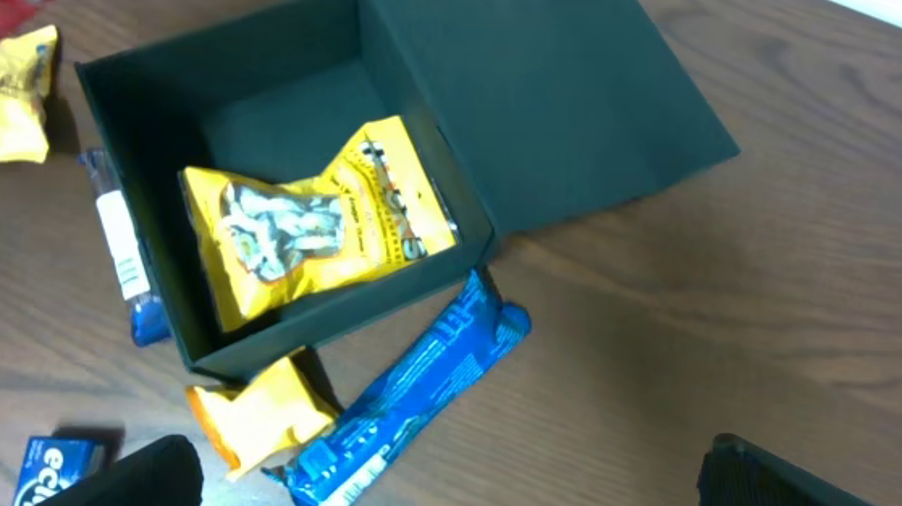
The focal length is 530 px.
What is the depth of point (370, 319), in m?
0.354
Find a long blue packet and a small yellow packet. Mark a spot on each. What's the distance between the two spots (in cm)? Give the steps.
Long blue packet: pixel (482, 327), depth ~ 31.8 cm
Small yellow packet: pixel (262, 419), depth ~ 30.4 cm
Gap in the image plane ~ 13.9 cm
Depth gap = 31.8 - 30.4 = 1.4 cm
Distance = sqrt(gap in the image plane**2 + depth gap**2) = sqrt(13.9**2 + 1.4**2) = 14.0 cm
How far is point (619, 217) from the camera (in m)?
0.394
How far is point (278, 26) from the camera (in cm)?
33.1
